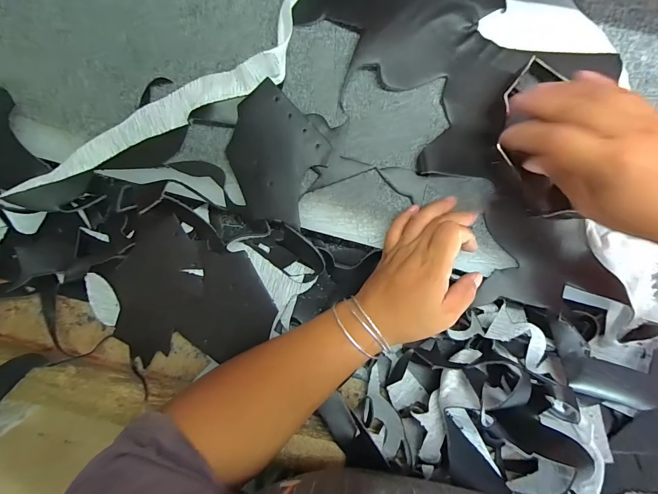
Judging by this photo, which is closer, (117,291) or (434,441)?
(434,441)

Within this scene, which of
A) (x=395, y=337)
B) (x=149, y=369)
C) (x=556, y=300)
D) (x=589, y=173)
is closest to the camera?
(x=589, y=173)

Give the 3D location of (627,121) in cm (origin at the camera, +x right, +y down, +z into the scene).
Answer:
(19.2, -8.1, 21.0)

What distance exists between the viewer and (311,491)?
0.733ft

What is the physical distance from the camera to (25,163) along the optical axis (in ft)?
1.329

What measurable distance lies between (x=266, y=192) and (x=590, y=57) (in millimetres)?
354

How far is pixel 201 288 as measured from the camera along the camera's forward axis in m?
0.357

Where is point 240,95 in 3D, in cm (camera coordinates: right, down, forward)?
(-8.8, -15.0, 32.6)

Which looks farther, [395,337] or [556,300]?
[556,300]

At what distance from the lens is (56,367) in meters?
0.320

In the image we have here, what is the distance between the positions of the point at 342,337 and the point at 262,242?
14.9 centimetres

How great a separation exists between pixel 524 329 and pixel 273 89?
0.337m

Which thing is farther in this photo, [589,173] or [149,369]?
[149,369]

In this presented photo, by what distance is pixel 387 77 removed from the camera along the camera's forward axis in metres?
0.327

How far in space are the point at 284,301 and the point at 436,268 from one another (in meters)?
0.166

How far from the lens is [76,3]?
33.1cm

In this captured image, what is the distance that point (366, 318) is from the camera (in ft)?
0.943

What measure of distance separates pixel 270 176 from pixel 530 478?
390 mm

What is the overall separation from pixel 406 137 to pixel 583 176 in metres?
0.158

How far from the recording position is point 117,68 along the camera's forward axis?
0.338 m

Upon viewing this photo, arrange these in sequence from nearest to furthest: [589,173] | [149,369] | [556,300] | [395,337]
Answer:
1. [589,173]
2. [395,337]
3. [556,300]
4. [149,369]

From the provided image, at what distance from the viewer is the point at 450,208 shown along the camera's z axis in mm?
319

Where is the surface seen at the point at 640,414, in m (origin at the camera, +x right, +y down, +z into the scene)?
(0.325, 0.174, 0.343)
